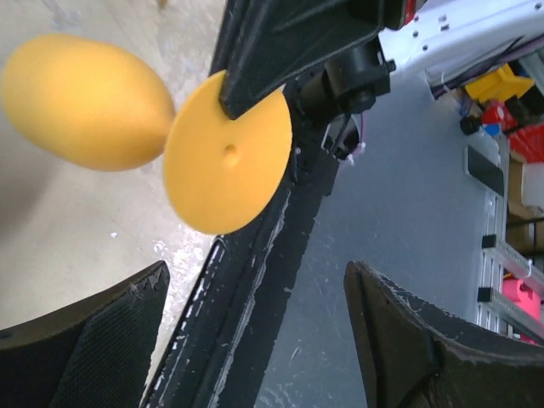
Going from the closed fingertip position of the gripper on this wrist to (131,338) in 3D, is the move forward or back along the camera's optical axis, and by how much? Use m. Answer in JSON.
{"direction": "back", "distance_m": 0.041}

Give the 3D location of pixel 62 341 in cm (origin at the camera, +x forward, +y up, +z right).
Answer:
(7.5, -2.8, -4.3)

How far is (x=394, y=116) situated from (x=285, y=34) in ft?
1.820

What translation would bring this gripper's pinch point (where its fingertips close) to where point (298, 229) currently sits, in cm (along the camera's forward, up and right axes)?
(32.7, -0.6, 3.8)

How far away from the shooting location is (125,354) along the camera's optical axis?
0.104 metres

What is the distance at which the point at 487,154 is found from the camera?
0.805m

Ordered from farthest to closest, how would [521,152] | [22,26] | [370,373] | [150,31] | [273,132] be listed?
1. [521,152]
2. [150,31]
3. [22,26]
4. [273,132]
5. [370,373]

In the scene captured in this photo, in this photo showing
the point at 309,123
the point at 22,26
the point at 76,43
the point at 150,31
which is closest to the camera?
the point at 76,43

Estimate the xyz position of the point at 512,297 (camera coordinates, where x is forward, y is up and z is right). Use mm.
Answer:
(739, -196, 502)

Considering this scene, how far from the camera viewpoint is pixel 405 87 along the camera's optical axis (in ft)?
2.259

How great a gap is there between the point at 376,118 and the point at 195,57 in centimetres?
31.7

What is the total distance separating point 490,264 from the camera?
2.345 ft

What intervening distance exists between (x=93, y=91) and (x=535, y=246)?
243.1cm

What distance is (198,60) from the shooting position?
1.506ft

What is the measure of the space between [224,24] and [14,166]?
0.285 m

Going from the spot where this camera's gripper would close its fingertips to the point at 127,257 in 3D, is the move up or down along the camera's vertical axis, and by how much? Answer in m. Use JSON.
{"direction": "down", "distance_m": 0.026}

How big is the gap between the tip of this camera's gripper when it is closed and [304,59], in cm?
9.1

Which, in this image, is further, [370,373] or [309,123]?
[309,123]

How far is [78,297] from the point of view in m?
0.333

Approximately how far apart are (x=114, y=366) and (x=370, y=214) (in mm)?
499

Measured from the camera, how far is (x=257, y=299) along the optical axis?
421mm

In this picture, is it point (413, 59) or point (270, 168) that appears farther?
point (413, 59)

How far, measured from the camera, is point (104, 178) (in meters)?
0.368

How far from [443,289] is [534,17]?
0.423 m

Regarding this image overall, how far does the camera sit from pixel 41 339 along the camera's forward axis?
7.2 cm

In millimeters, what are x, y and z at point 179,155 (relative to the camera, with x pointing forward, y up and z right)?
(141, 19, -35)

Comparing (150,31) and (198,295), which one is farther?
(150,31)
